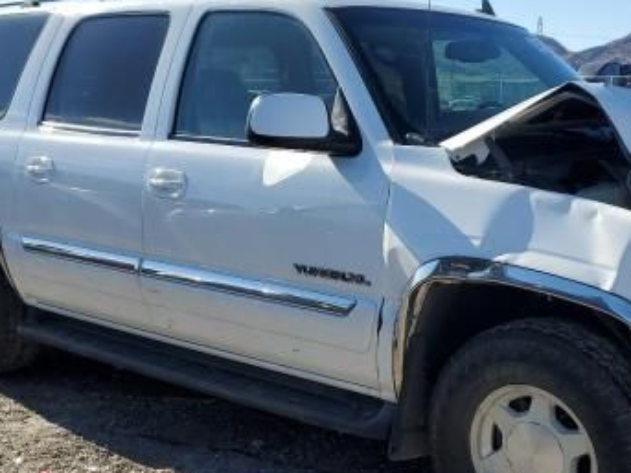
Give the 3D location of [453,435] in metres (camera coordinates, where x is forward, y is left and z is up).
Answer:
(3.17, -0.47, -0.68)

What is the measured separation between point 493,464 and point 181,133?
76.5 inches

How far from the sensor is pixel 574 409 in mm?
2825

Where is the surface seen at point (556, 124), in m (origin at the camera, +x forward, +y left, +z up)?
(3.28, -0.86, 0.40)

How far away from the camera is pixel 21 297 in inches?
198

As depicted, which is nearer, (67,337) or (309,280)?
(309,280)

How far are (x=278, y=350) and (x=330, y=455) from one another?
724 mm

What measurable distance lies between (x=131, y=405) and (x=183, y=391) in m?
0.30

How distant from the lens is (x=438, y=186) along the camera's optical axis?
3.17 metres

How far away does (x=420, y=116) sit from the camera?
3.58 meters

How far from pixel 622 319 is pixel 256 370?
1.73 meters

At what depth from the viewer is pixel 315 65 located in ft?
12.2

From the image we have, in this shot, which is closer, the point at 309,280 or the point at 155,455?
the point at 309,280

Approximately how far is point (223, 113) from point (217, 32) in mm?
376

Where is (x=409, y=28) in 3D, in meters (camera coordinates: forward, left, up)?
(3.96, -0.40, 0.88)

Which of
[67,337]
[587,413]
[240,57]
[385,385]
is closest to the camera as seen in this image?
[587,413]

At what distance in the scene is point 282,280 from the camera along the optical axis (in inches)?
142

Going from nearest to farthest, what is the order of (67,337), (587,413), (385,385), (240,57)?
(587,413), (385,385), (240,57), (67,337)

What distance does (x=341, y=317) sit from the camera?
11.2ft

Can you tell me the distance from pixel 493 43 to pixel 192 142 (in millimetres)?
1500

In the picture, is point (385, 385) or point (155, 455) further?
point (155, 455)

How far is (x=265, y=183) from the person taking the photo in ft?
11.9

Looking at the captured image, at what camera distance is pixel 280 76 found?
3.87 metres
